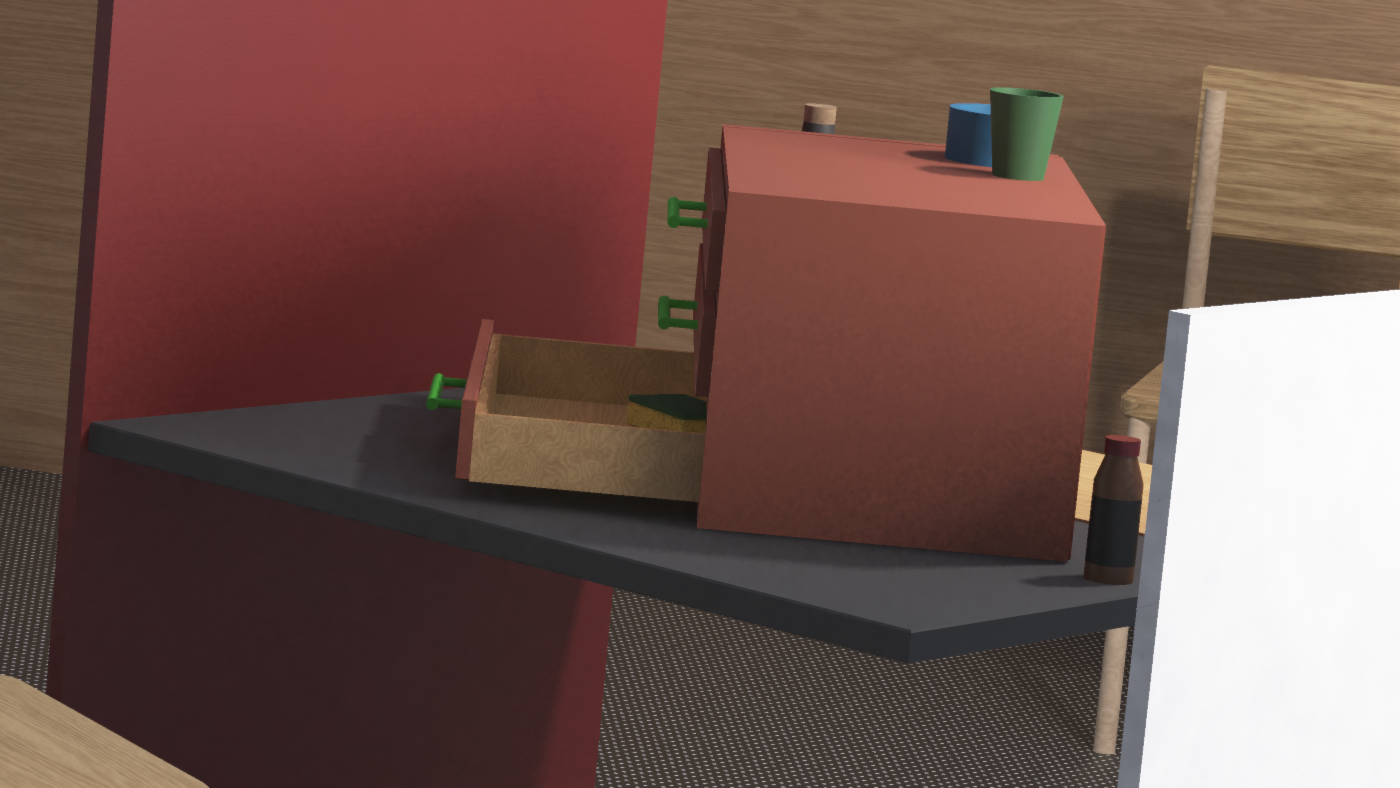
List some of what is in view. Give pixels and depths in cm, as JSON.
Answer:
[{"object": "cup", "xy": [1022, 131], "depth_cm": 473.0}]

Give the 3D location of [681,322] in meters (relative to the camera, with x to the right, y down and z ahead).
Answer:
(-0.016, -0.063, 4.671)

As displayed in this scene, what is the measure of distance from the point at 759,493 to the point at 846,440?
0.087m

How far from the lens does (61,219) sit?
7880 mm

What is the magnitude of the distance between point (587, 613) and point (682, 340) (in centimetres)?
235.9

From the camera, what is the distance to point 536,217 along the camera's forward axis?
16.967 ft

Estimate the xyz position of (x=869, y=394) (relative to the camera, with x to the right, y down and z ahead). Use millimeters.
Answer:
(144, 0, 4483)

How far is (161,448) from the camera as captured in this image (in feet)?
15.395

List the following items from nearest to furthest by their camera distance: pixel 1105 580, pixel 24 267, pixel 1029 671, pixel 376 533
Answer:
1. pixel 1105 580
2. pixel 376 533
3. pixel 1029 671
4. pixel 24 267

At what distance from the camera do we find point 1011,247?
14.643 feet

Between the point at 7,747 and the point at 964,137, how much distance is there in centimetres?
111.7

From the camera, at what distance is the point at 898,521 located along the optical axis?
14.765 ft

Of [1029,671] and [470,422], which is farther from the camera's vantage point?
[1029,671]

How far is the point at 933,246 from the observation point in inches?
175.70

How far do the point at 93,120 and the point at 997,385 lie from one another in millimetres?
858

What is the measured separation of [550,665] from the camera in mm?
5307

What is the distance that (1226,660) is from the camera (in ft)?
13.409

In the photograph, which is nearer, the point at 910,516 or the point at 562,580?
the point at 910,516
